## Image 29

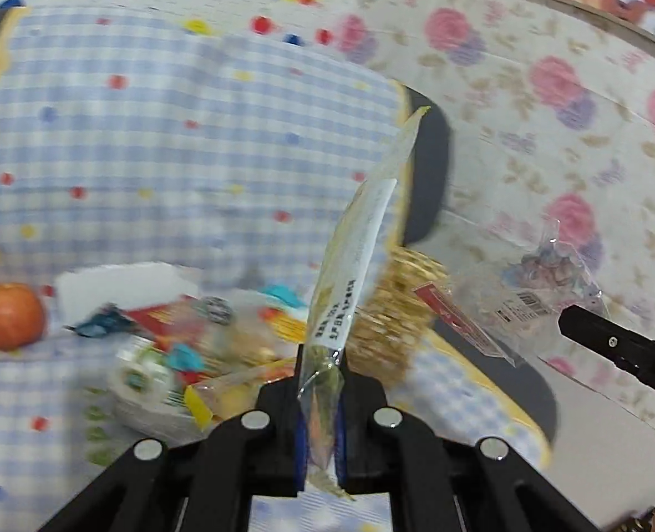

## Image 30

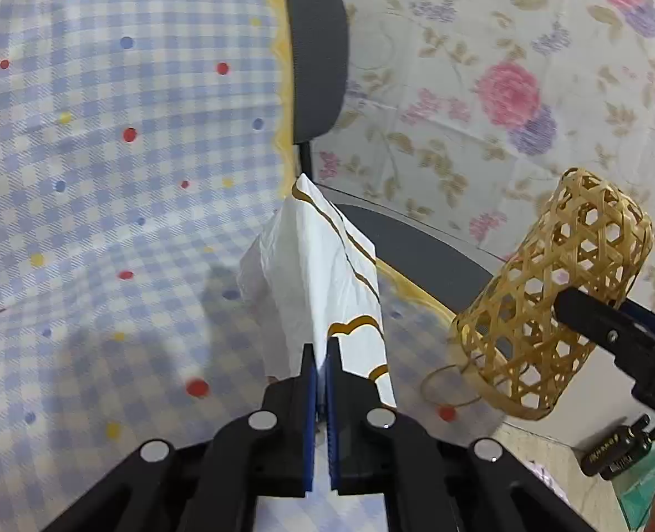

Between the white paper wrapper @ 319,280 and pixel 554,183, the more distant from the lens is pixel 554,183.
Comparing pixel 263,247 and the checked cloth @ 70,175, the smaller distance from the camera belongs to pixel 263,247.
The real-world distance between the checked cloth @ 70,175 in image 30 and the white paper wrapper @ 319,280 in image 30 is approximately 29.1 cm.
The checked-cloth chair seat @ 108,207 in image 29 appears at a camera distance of 28.5 cm.
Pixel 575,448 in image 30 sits 67.6 cm from the camera.
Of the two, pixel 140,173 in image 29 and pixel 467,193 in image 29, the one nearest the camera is pixel 140,173 in image 29.
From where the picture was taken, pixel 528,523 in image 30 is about 4.6 cm away.
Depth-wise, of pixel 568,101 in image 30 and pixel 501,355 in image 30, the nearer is pixel 501,355 in image 30.
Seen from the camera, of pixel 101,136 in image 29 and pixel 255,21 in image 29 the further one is pixel 255,21 in image 29.
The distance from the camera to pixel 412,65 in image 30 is 48.1 cm.
